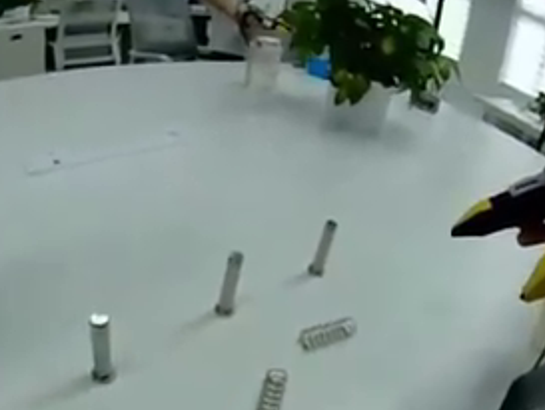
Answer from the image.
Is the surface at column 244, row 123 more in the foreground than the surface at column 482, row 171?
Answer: Yes.
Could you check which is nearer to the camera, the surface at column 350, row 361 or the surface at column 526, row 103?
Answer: Pretty sure it's the surface at column 350, row 361.
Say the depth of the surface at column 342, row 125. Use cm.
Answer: Estimated at 94.1cm.
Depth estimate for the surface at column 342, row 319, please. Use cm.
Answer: About 35.5cm from the camera.
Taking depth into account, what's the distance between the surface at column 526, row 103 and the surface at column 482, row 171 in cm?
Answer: I'd say 468.7cm.
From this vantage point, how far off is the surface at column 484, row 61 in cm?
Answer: 482.7cm or so.
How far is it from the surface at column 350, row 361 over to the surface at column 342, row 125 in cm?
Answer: Around 69.3cm, point to point.
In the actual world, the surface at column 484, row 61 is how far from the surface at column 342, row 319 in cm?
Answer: Just about 563.6cm.
